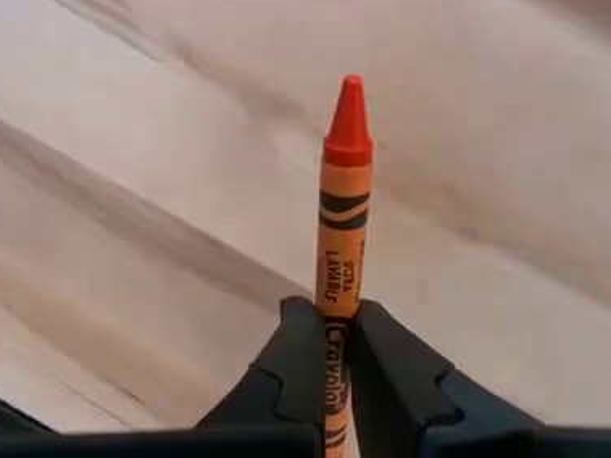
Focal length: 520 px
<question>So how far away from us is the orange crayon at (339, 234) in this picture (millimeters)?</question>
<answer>About 86 mm.</answer>
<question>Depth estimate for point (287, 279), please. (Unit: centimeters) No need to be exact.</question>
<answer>About 15 cm.</answer>
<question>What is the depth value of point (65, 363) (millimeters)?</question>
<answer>About 169 mm.</answer>
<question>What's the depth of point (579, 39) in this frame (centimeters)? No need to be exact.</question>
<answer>About 12 cm.</answer>
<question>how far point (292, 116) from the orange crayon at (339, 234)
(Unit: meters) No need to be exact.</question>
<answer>About 0.05 m.</answer>
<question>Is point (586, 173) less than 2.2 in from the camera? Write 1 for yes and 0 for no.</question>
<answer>0</answer>
